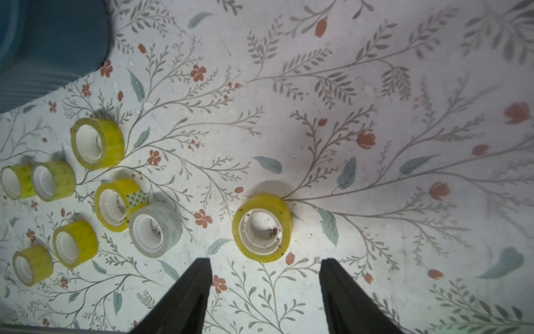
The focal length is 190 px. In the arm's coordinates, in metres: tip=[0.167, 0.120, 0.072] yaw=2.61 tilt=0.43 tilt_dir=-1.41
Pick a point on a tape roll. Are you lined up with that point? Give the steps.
Tape roll: pixel (262, 225)
Going straight down, the gripper lands at: (283, 226)
Gap right in the picture: about -0.022 m
Gap up in the picture: about -0.010 m
Picture right, in the arm's axes = (cos(yaw), sin(yaw)) = (cos(2.61), sin(2.61)) = (-0.862, 0.507)
Picture up, in the arm's axes = (-sin(yaw), cos(yaw)) = (-0.507, -0.862)
Move = gap right * picture right + gap up * picture up = -0.022 * (-0.862, 0.507) + (-0.010) * (-0.507, -0.862) = (0.024, -0.003) m
Target = tip + move = (0.167, 0.120) + (0.024, -0.003) = (0.191, 0.117) m
Distance to move = sqrt(0.024^2 + (-0.003)^2) = 0.024 m
Lined up (within 0.02 m)? 0.024 >= 0.02, so no
